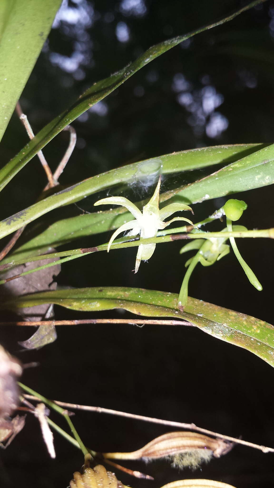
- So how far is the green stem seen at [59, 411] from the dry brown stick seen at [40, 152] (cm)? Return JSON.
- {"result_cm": 12.9}
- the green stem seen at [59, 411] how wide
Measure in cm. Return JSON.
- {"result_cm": 0.3}
